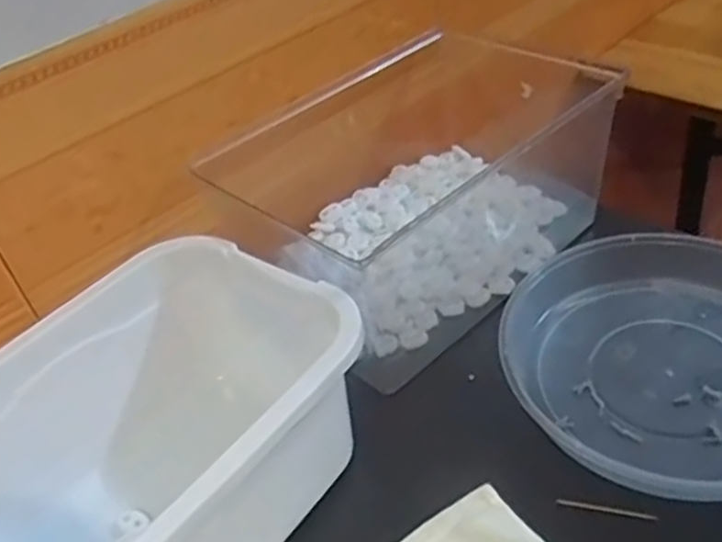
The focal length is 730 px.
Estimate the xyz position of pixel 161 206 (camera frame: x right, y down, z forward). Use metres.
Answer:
(-0.156, -0.051, 0.587)

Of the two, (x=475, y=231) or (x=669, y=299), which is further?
(x=475, y=231)

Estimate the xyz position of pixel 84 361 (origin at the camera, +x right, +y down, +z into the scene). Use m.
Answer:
(-0.186, 0.061, 0.509)

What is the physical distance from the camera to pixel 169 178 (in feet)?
1.903

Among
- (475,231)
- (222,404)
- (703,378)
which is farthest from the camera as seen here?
(475,231)

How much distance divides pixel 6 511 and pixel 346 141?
39.8cm

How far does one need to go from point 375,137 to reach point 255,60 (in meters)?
0.163

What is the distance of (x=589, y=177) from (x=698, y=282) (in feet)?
0.502

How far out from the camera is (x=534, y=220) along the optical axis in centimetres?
66.6

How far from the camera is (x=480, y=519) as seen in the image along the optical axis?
453 mm

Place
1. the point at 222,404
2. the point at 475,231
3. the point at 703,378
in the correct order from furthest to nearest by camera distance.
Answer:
the point at 475,231, the point at 222,404, the point at 703,378

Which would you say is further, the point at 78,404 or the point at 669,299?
the point at 669,299

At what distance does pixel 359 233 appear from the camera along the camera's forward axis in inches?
25.71

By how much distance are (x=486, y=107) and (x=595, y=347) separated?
45.5cm

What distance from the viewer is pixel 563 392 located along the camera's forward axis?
1.702 ft

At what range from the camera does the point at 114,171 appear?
547 mm

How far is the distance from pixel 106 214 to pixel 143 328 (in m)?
0.092

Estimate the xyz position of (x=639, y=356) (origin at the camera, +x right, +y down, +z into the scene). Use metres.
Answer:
(0.207, 0.063, 0.534)

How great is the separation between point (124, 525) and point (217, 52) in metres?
0.342

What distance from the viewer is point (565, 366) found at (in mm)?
532

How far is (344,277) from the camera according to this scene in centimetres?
61.6

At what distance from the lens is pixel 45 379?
1.609 ft

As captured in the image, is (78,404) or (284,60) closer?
(78,404)
